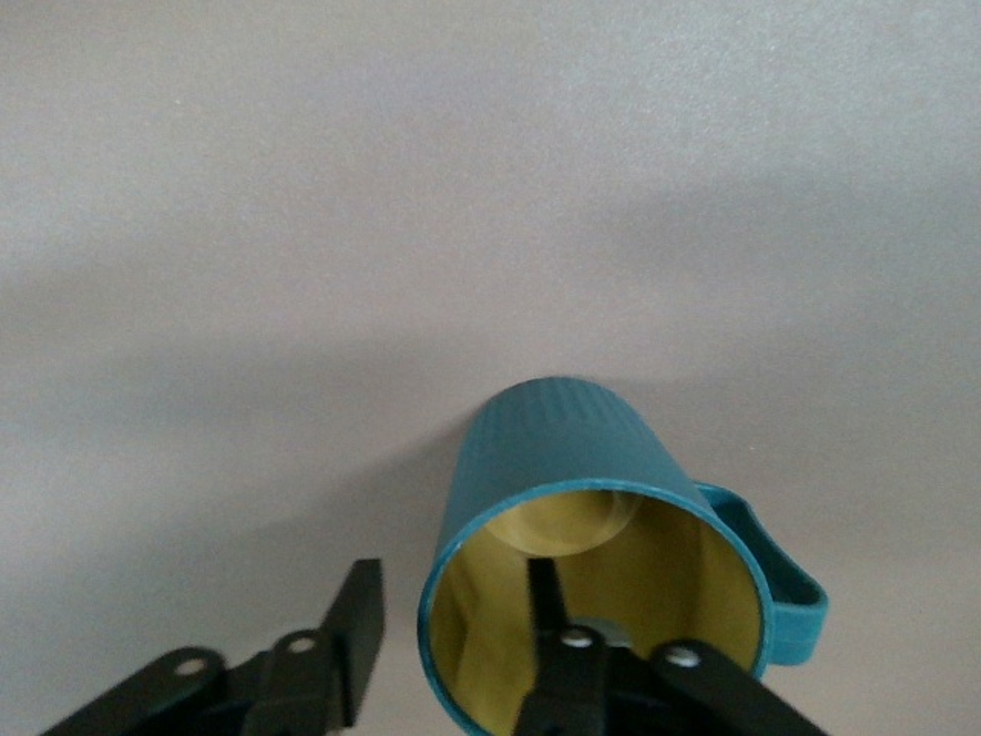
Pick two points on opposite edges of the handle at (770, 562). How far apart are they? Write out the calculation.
Physical span ≈ 5.4 cm
Edge pixels: (744, 500), (809, 655)
Apparent span = √((809 − 744)² + (655 − 500)²) = 168 px
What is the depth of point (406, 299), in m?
0.203
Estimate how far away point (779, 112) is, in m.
0.189
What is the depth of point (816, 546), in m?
0.225
